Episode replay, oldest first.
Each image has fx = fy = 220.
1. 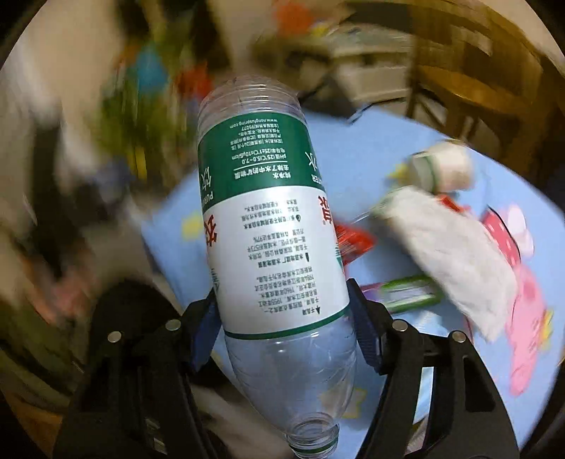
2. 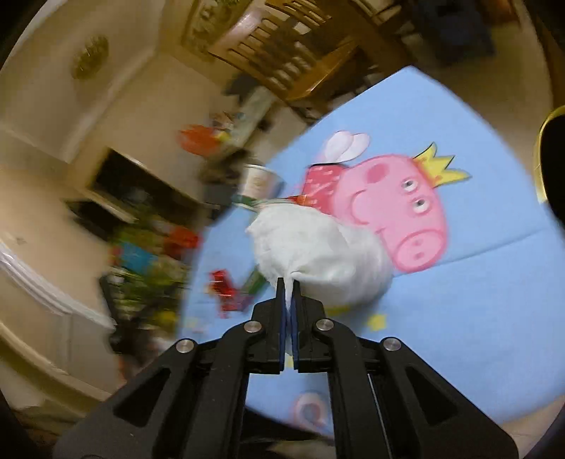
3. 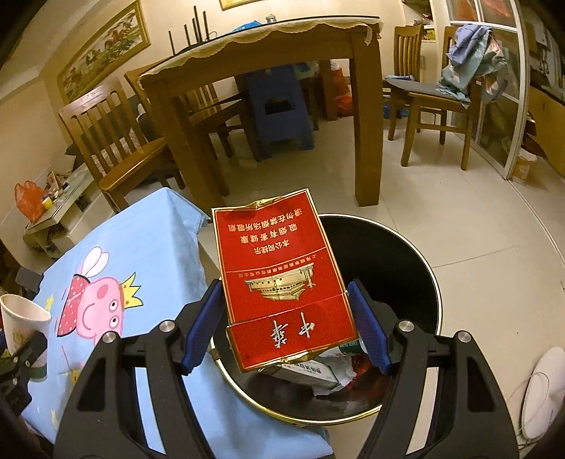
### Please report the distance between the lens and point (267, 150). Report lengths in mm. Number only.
1397

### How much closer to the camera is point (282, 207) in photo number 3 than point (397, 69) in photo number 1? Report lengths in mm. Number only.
876

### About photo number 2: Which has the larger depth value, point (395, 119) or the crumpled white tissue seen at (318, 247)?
point (395, 119)

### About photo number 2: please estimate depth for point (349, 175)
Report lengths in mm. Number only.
254

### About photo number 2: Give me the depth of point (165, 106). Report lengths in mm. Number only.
2801

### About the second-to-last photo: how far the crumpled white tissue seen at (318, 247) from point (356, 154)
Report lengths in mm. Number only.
192

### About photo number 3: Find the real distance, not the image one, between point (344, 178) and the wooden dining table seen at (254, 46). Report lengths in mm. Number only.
794

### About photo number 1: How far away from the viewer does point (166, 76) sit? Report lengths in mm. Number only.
594

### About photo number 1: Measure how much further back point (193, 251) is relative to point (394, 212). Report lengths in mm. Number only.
82

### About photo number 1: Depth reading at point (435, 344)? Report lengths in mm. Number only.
64

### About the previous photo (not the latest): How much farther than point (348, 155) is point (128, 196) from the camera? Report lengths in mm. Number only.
2561

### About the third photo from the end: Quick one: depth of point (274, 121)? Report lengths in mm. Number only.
98

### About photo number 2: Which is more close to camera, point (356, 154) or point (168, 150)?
point (356, 154)

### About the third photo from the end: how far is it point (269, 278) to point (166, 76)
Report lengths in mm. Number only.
910

